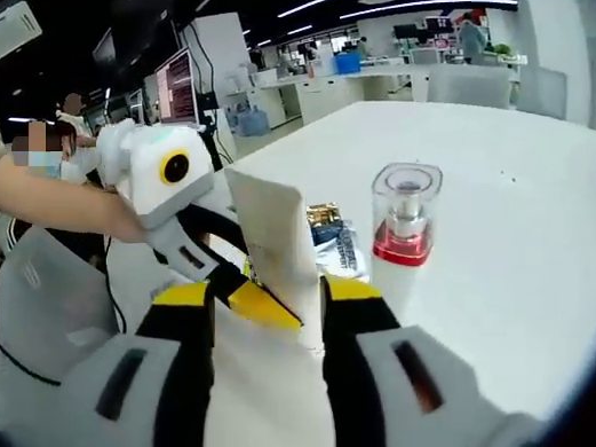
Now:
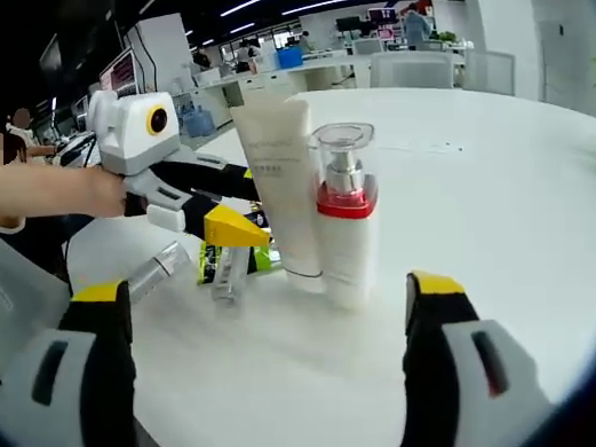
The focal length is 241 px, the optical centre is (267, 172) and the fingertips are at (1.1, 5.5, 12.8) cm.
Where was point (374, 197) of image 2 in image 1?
[430, 244]
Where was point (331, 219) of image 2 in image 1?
[386, 263]
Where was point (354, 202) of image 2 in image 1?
[410, 249]
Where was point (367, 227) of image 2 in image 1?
[421, 275]
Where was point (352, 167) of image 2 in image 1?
[415, 215]
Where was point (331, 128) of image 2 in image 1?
[397, 169]
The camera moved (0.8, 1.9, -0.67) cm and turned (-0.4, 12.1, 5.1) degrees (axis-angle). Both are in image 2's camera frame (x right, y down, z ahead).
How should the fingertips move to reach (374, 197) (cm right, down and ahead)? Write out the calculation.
Match in image 1: (430, 244)
Lens distortion: too large to triangulate
Estimated depth ≈ 13.8 cm
Right of the camera ≈ 6.7 cm
Down from the camera ≈ 1.6 cm
Offset = (right, down, depth) − fingertips = (6.7, 1.6, 13.8) − (1.1, 5.5, 12.8) = (5.6, -3.9, 1.0) cm
Is that point where the fingertips would close? no
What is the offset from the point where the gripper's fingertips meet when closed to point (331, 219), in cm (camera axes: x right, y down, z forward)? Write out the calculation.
Match in image 1: (386, 263)
Lens distortion: too large to triangulate
Estimated depth ≈ 14.5 cm
Right of the camera ≈ 4.0 cm
Down from the camera ≈ 2.9 cm
Offset = (right, down, depth) − fingertips = (4.0, 2.9, 14.5) − (1.1, 5.5, 12.8) = (2.9, -2.6, 1.7) cm
Is that point where the fingertips would close? no
